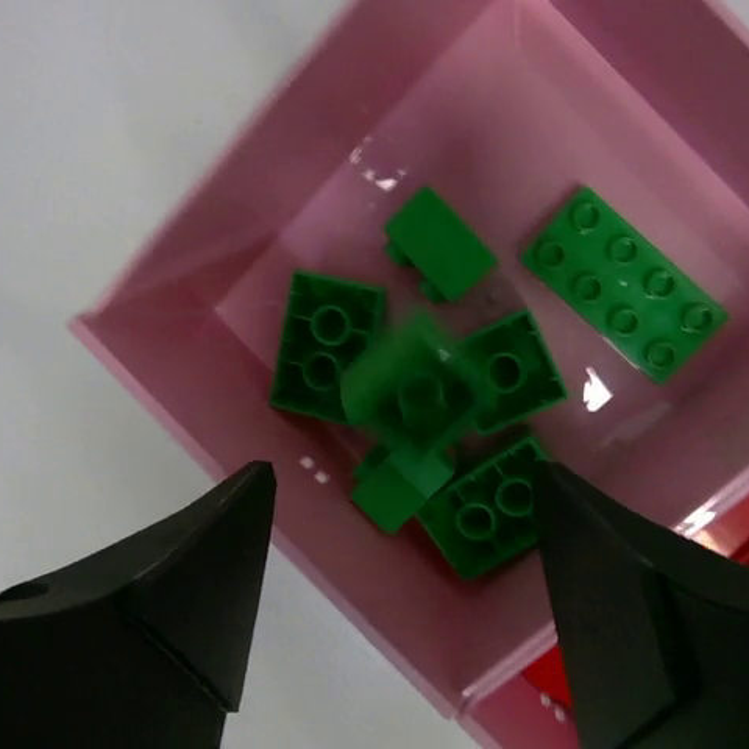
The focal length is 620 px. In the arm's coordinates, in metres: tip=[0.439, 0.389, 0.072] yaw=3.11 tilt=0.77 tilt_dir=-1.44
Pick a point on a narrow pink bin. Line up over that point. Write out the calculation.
Narrow pink bin: at (501, 102)
Going straight down, the gripper lands at: (437, 419)
Error right in the picture ≈ 0.023 m
Error up in the picture ≈ 0.109 m
Picture right, in the arm's axes = (cos(yaw), sin(yaw)) = (cos(3.11), sin(3.11)) = (-1.000, 0.032)
Picture up, in the arm's axes = (-sin(yaw), cos(yaw)) = (-0.032, -1.000)
Move = error right × picture right + error up × picture up = 0.023 × (-1.000, 0.032) + 0.109 × (-0.032, -1.000) = (-0.026, -0.108) m
Goal = tip + move = (0.439, 0.389) + (-0.026, -0.108) = (0.413, 0.281) m
Distance to move = √((-0.026)² + (-0.108)²) = 0.111 m
Already lined up (within 0.02 m)? 0.111 ≥ 0.02, so no
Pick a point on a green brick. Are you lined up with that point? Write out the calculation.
Green brick: at (592, 256)
Going straight down, the gripper lands at: (437, 419)
Error right in the picture ≈ 0.052 m
Error up in the picture ≈ 0.056 m
Picture right, in the arm's axes = (cos(yaw), sin(yaw)) = (cos(3.11), sin(3.11)) = (-1.000, 0.032)
Picture up, in the arm's axes = (-sin(yaw), cos(yaw)) = (-0.032, -1.000)
Move = error right × picture right + error up × picture up = 0.052 × (-1.000, 0.032) + 0.056 × (-0.032, -1.000) = (-0.054, -0.054) m
Goal = tip + move = (0.439, 0.389) + (-0.054, -0.054) = (0.385, 0.335) m
Distance to move = √((-0.054)² + (-0.054)²) = 0.076 m
Lined up (within 0.02 m)? 0.076 ≥ 0.02, so no
